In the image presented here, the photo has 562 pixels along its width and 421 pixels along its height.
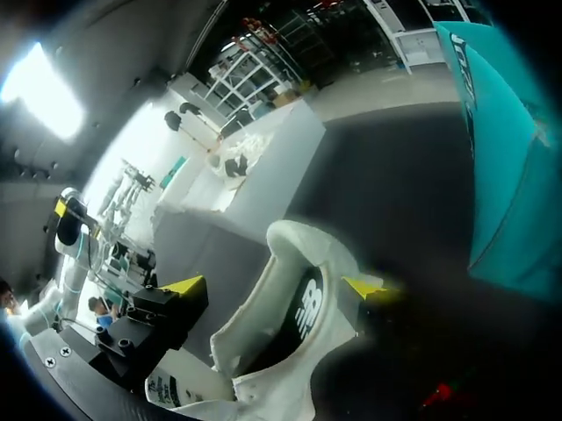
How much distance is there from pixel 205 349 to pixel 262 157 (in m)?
0.364

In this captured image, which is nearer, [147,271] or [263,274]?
[263,274]

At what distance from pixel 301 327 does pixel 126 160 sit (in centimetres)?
168.9

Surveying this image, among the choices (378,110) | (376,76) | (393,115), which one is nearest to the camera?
(393,115)

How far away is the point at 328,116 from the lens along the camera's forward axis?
6.535ft

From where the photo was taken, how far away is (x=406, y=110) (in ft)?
0.797

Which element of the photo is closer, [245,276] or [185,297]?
[185,297]

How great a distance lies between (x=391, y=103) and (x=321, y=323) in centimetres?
202.4

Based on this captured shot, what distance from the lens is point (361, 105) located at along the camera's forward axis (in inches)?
65.38

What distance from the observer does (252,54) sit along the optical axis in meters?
2.163

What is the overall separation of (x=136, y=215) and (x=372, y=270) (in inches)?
169.27

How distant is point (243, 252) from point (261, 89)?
11.752 feet

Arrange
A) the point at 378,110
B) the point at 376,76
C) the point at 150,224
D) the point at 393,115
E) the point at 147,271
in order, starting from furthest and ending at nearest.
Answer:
the point at 150,224, the point at 147,271, the point at 376,76, the point at 378,110, the point at 393,115

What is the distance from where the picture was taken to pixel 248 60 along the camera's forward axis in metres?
2.698

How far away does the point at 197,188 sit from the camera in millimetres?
572

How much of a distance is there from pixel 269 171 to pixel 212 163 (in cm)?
29.0

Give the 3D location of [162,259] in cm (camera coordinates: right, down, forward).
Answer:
(-55.4, 23.5, 77.4)

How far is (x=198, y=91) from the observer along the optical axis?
3.759 meters

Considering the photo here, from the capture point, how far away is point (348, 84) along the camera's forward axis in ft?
7.173

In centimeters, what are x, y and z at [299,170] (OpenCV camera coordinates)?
(4.6, -7.6, 33.9)

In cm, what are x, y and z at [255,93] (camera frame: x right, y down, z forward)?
(-38.8, -236.9, 316.4)

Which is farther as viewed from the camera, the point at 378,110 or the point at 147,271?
the point at 147,271

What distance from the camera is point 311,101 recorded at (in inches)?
105.86
